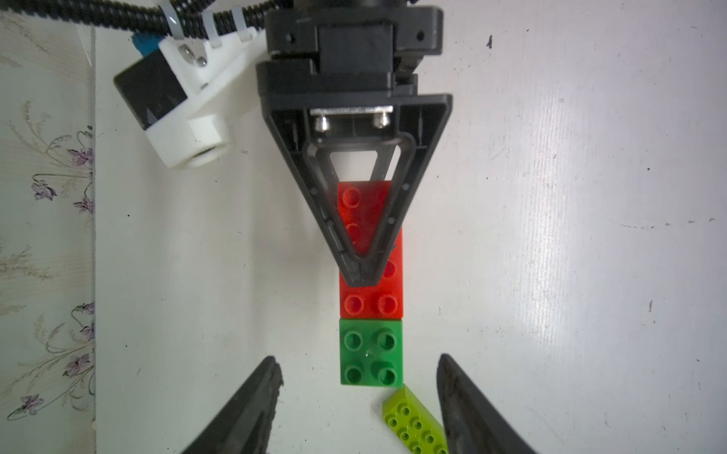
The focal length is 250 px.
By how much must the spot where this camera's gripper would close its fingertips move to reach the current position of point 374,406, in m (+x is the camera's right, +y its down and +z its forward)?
(0.015, 0.128, 0.170)

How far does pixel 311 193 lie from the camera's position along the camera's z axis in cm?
10.6

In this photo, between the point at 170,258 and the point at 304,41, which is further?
the point at 170,258

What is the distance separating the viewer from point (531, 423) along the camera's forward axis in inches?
9.71

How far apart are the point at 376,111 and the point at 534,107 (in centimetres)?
23.4

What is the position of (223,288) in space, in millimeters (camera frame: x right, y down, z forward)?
(-151, 68, 282)

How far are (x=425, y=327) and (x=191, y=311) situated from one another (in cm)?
25.8

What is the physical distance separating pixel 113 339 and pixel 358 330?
1.146 feet

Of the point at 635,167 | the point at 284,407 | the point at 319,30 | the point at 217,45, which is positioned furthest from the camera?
the point at 284,407

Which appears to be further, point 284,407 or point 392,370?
point 284,407

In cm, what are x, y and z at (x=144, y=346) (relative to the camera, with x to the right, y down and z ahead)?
(-25.0, 13.4, 29.6)

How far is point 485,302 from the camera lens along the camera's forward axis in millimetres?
249

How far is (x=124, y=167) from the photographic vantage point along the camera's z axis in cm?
29.4

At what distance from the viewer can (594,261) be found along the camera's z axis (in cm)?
23.7

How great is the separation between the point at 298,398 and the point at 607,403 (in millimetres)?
300

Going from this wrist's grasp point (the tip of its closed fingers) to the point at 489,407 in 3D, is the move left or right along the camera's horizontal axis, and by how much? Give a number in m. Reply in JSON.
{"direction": "right", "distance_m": 0.035}

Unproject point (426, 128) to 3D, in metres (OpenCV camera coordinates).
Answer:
(0.024, -0.032, 0.092)

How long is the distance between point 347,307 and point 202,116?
4.36 inches

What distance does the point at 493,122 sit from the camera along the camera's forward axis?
0.245 metres

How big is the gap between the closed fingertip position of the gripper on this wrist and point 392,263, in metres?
0.044

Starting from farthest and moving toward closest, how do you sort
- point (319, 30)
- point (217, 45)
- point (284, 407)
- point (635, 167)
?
point (284, 407)
point (635, 167)
point (217, 45)
point (319, 30)

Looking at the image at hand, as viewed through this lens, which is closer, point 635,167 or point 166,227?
point 635,167

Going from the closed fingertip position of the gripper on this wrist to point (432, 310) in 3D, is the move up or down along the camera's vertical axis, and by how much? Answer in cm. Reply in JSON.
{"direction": "down", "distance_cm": 3.1}

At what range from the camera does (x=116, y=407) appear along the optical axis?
0.992ft

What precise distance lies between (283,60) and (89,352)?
1.404ft

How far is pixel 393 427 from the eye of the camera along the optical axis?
24.1 cm

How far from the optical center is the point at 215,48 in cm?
11.6
